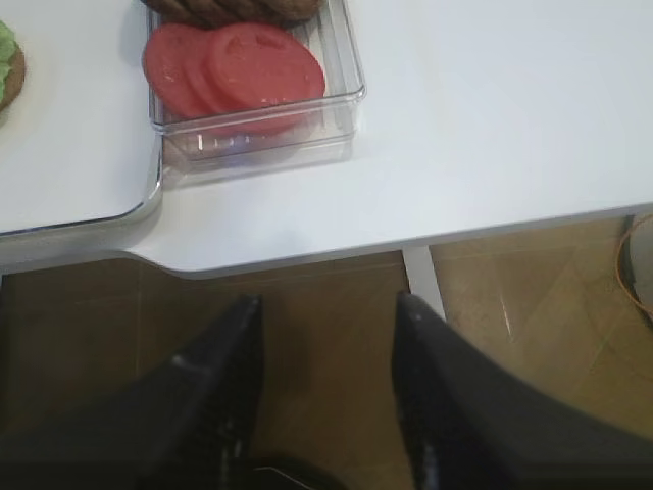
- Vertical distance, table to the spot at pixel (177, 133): 42 mm.
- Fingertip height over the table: 178 mm.
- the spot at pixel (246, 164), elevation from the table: 0 mm.
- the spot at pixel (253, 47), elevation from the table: 37 mm.
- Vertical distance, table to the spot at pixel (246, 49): 41 mm.
